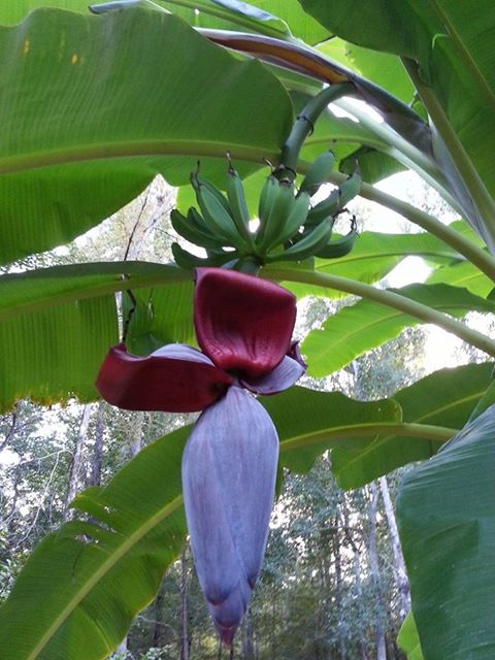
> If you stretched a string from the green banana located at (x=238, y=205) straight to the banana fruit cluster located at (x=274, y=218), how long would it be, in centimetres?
6.1 cm
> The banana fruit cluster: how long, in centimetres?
18.6 cm
